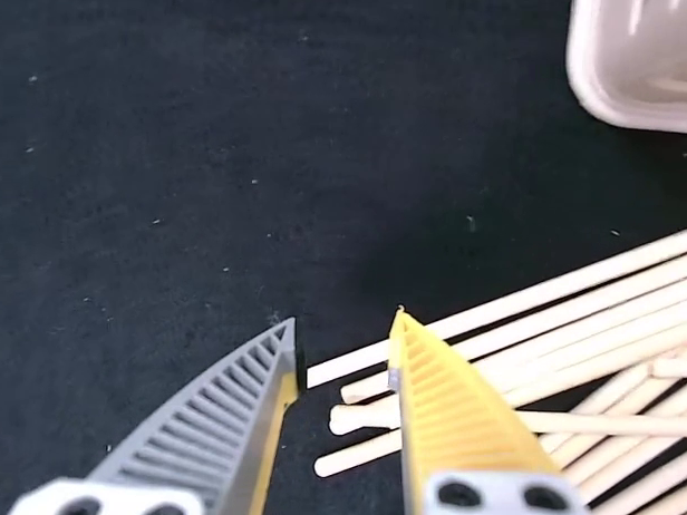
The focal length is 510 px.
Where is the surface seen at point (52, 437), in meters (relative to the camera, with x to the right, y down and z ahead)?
(-0.092, 0.057, 0.159)

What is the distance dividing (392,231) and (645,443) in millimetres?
98

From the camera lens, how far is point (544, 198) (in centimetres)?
14.9

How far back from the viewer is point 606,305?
0.15 metres

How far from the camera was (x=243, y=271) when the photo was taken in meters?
0.15

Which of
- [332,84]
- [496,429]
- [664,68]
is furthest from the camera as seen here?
[332,84]

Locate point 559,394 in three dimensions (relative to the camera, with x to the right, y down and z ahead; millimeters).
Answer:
(65, 41, 155)

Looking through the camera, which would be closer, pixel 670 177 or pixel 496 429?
pixel 496 429

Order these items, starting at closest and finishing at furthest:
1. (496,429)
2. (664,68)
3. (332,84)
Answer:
(496,429) → (664,68) → (332,84)

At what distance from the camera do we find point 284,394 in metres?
0.11

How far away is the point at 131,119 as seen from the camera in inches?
5.80

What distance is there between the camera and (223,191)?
15.0 cm

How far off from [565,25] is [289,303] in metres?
0.11

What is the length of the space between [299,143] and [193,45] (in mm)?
41

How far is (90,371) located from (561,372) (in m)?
0.14

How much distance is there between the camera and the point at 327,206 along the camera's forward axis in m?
0.15

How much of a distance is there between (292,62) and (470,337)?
0.10m

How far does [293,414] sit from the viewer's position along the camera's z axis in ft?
0.52

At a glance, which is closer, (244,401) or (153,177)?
(244,401)

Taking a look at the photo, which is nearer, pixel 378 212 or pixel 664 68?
pixel 664 68

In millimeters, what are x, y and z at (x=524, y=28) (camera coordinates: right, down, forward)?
(51, -64, 144)

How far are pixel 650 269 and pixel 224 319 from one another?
12.6 centimetres

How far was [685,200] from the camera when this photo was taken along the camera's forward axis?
0.15 metres
